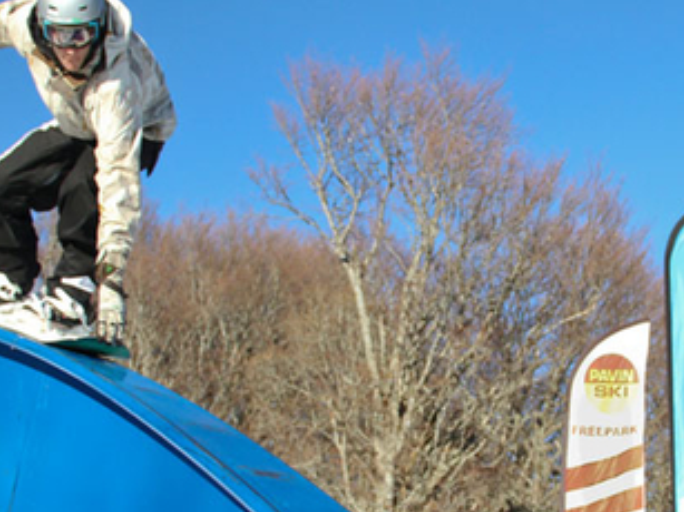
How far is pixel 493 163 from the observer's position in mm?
19018

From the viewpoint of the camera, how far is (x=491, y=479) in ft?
64.2

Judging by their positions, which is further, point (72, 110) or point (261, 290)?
point (261, 290)

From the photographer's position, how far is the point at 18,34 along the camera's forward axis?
4.05m

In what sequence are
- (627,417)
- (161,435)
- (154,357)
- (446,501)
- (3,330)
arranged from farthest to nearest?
1. (154,357)
2. (446,501)
3. (627,417)
4. (3,330)
5. (161,435)

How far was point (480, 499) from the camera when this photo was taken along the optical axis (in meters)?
19.1

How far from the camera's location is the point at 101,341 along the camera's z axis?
3.75 metres

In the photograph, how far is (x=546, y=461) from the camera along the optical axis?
1971 centimetres

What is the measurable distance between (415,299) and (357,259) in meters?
1.75

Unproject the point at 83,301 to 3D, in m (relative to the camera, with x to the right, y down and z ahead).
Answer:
(-1.04, 0.19, 3.86)

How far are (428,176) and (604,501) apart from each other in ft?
39.7

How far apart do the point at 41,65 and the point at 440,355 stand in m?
15.8

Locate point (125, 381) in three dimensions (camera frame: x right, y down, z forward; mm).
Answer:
(-701, 412, 3076)

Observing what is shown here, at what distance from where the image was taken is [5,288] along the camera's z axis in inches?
157

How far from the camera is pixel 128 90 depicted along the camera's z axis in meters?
3.81

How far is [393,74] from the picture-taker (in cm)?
1978

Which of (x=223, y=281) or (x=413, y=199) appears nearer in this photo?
(x=413, y=199)

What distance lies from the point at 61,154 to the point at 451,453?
52.5 feet

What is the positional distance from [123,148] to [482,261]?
1610cm

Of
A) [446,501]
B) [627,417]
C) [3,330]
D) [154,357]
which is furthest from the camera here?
[154,357]

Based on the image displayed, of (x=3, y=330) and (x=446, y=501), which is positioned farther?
(x=446, y=501)

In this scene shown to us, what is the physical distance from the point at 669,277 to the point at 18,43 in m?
7.07

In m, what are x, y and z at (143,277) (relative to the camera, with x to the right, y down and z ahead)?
(-6.40, 0.72, 30.80)
